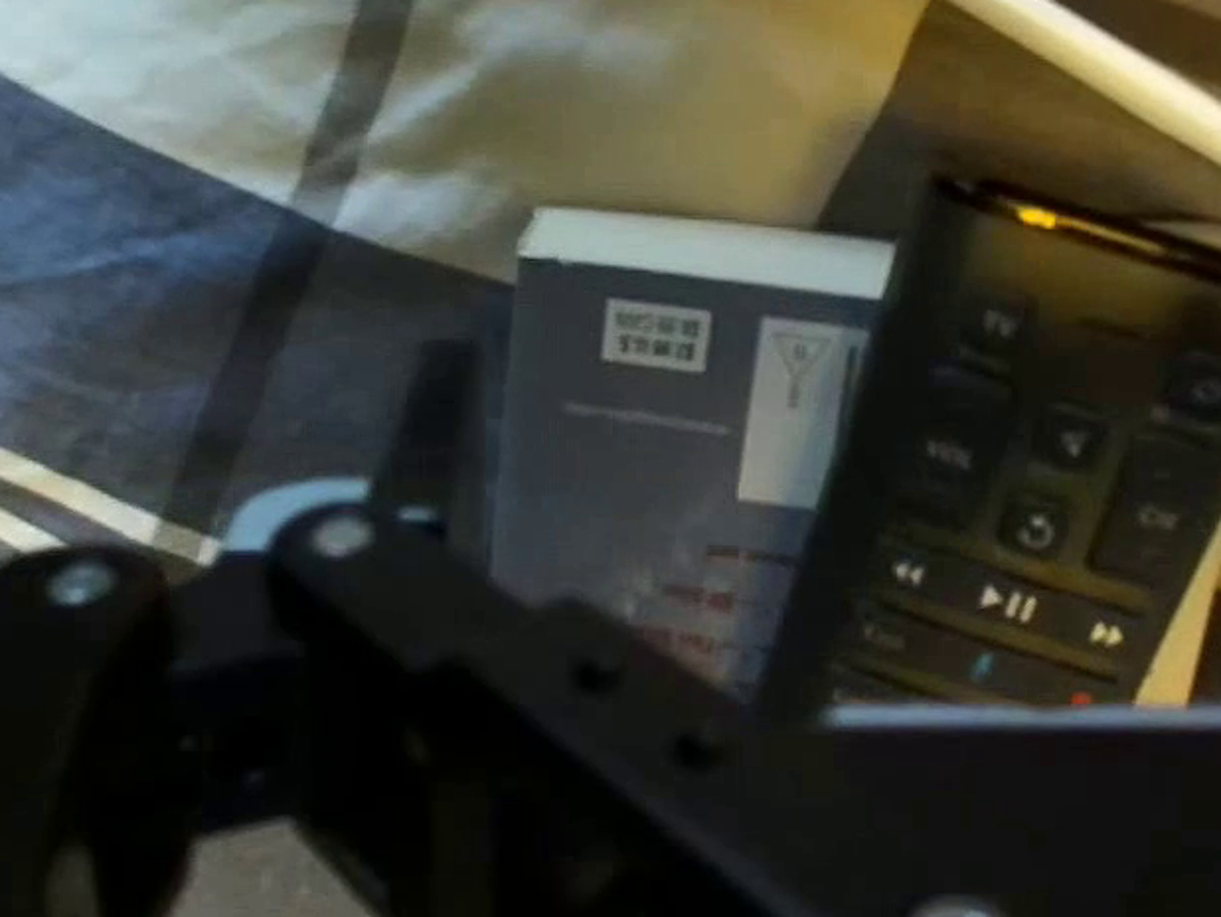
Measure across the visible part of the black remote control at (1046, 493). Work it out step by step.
True span ≈ 4.8 cm
Endpoints: (848, 431), (1210, 545)
Span in pixels = √((1210 - 848)² + (545 - 431)²) = 380 px
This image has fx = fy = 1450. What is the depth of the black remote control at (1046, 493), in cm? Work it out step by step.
Depth = focal length · true span / span in pixels = 1450 · 4.8 / 380 = 18.3 cm
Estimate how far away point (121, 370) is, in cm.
24.7
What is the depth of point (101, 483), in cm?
25.2
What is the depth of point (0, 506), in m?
0.257
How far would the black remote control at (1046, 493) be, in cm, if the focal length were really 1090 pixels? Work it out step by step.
Depth = focal length · true span / span in pixels = 1090 · 4.8 / 380 = 13.8 cm
